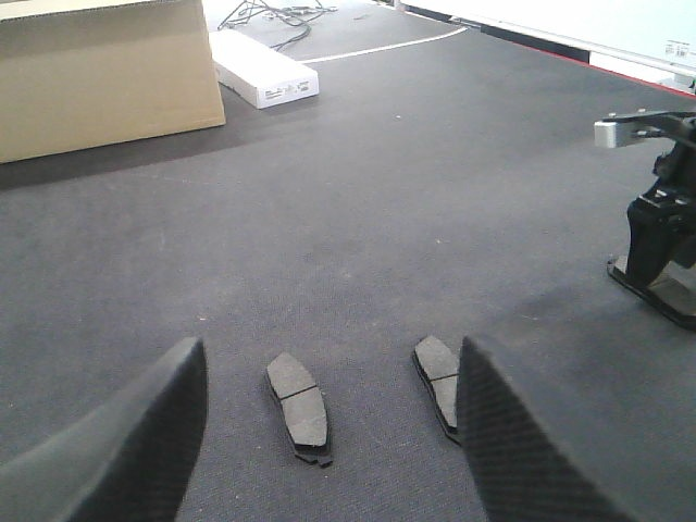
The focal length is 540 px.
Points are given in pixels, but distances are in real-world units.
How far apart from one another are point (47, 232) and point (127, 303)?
0.232 m

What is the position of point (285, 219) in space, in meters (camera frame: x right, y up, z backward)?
(-0.065, 0.024, -0.701)

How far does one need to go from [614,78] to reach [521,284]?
71.7cm

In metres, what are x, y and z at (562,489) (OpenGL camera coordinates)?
(0.033, -0.037, -0.078)

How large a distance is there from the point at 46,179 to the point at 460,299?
693 millimetres

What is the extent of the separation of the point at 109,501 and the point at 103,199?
0.791 m

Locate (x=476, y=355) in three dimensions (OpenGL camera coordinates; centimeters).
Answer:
(2.9, -2.4, -11.2)

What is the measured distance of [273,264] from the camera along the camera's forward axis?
0.615 meters

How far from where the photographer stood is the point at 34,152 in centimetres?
93.8

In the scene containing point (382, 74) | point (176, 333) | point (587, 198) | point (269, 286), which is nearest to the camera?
point (176, 333)

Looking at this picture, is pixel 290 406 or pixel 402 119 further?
pixel 402 119

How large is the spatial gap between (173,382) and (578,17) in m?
1.335

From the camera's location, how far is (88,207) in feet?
2.549

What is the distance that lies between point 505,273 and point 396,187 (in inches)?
9.21

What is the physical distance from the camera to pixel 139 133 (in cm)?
97.4

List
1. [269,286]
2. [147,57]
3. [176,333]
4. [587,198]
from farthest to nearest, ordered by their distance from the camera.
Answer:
[147,57], [587,198], [269,286], [176,333]

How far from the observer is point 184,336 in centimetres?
52.4

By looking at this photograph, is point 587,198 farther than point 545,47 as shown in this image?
No

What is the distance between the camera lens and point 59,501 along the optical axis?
66mm

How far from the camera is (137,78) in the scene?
92.6 cm

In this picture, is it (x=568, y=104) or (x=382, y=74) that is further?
(x=382, y=74)

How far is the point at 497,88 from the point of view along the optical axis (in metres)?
1.069

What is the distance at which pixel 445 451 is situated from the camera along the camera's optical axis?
39.7 centimetres
